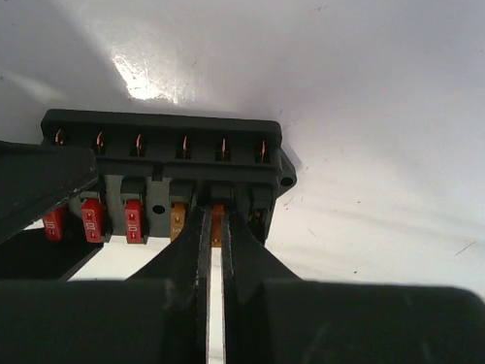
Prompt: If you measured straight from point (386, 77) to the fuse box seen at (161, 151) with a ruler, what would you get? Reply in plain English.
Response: About 8.3 cm, straight-line.

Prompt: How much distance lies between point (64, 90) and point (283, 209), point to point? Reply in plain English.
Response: roughly 10.7 cm

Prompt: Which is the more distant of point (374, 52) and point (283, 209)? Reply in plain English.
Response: Point (283, 209) is the farther one.

